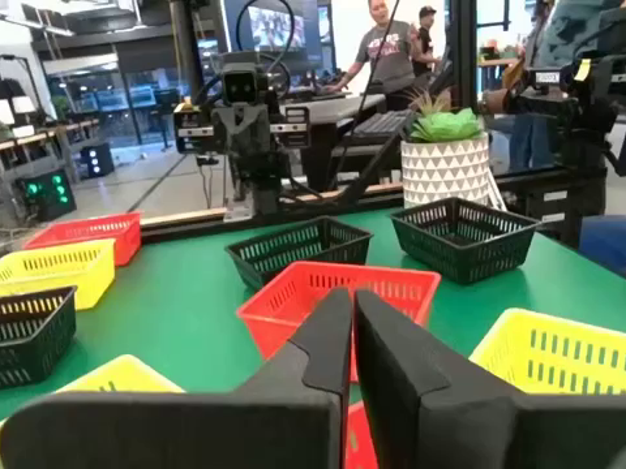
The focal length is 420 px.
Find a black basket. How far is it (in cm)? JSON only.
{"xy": [491, 248], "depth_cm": 45.5}
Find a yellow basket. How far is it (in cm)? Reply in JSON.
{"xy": [59, 259], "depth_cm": 59.4}
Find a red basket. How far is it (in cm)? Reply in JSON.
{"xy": [304, 282], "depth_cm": 44.1}
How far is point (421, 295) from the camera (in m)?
0.380
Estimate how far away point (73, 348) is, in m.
0.450
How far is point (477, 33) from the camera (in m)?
0.707
